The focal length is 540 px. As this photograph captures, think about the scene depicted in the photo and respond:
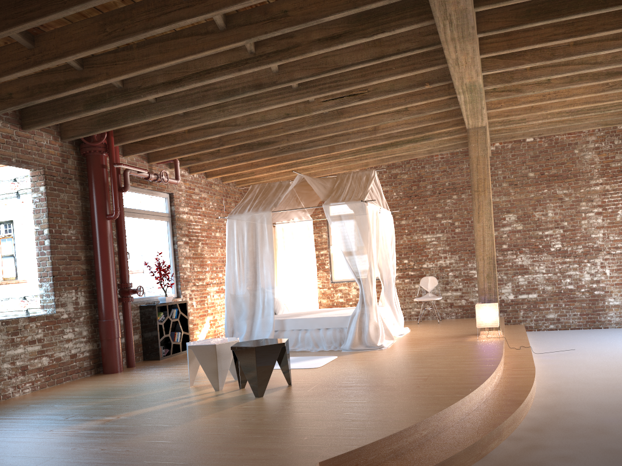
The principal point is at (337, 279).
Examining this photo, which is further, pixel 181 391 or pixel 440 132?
pixel 440 132

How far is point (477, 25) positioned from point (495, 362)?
3520 mm

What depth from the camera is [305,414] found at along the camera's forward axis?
4.35 m

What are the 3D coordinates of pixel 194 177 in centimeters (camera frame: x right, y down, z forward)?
(-265, -187, 984)

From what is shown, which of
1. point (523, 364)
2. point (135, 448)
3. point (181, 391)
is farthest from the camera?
point (523, 364)

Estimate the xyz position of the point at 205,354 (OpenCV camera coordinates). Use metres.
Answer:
(-1.37, 0.77, 5.55)

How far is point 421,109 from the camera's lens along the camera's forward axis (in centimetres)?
784

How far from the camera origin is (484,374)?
535 centimetres

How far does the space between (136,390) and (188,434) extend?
7.01 feet

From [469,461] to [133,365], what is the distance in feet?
17.6

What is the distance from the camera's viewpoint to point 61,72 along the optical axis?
17.8 ft

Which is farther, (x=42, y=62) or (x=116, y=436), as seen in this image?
(x=42, y=62)

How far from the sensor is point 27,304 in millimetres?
20298

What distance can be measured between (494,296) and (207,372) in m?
4.47

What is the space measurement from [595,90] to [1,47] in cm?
734

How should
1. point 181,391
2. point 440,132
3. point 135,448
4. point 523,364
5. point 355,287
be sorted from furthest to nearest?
point 355,287 > point 440,132 > point 523,364 > point 181,391 > point 135,448

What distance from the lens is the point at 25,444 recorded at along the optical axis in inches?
162

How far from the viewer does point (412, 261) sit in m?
11.0

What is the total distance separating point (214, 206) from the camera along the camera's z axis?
10484 mm

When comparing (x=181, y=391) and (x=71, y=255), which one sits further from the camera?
(x=71, y=255)

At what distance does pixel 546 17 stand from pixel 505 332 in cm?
555

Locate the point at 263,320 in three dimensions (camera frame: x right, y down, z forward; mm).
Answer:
(-1105, 613, 8042)

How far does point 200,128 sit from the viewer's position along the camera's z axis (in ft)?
25.0
